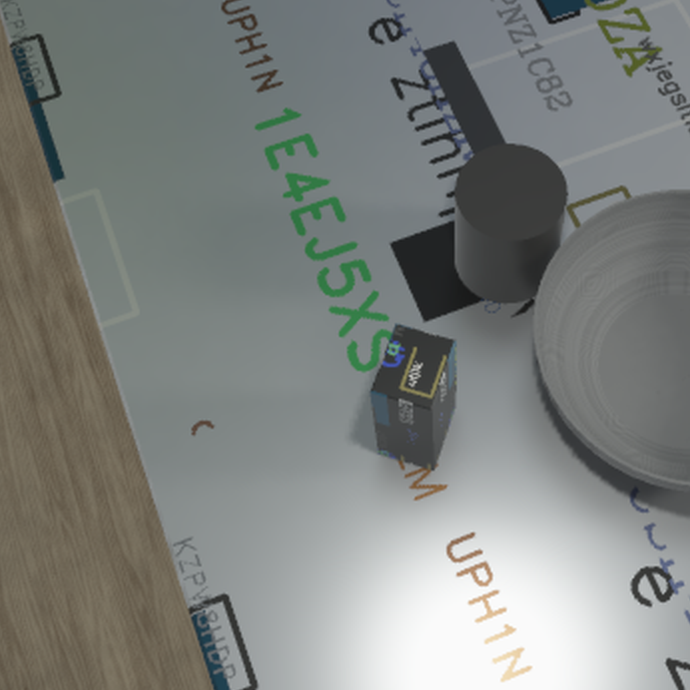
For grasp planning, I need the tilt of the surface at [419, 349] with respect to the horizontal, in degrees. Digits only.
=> 0
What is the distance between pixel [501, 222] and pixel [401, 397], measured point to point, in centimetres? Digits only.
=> 11
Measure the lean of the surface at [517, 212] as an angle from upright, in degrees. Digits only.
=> 90
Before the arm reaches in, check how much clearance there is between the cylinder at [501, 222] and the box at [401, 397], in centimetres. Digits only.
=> 6
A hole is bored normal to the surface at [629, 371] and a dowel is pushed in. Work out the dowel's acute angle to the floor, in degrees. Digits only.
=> 90
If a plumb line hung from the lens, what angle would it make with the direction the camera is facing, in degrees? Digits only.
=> 25
